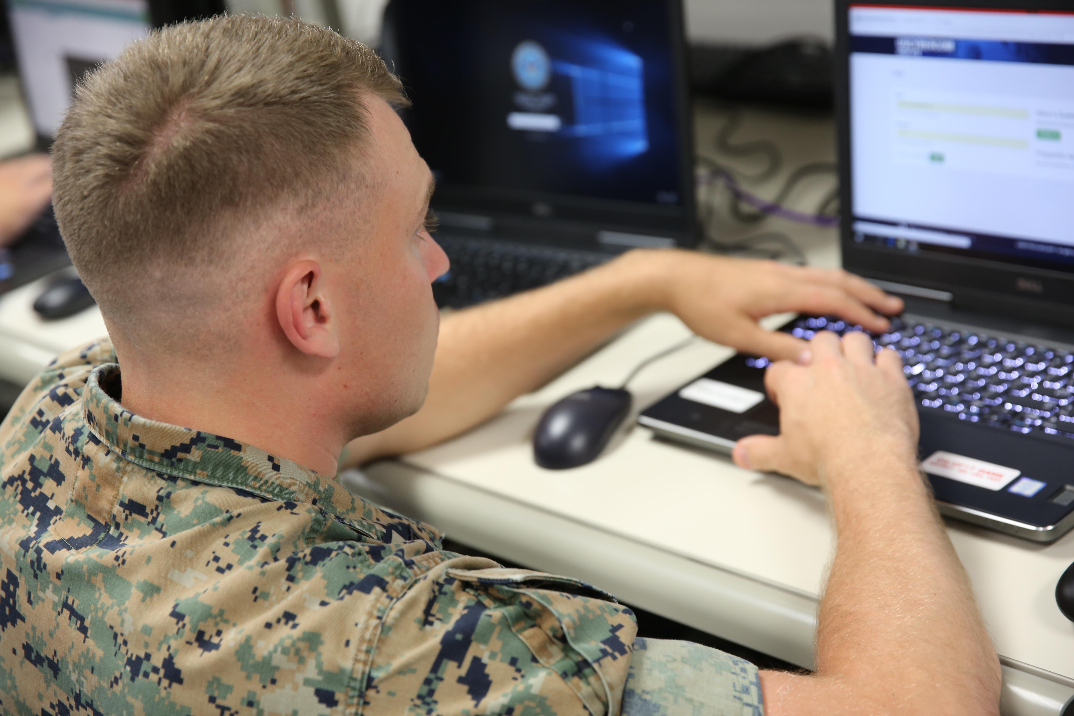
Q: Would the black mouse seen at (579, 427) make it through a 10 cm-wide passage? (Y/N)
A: Y
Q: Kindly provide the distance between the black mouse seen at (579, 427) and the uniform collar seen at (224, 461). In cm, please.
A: 35.2 cm
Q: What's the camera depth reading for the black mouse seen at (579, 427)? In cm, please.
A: 120.2 cm
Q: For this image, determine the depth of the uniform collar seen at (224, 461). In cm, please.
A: 93.1 cm
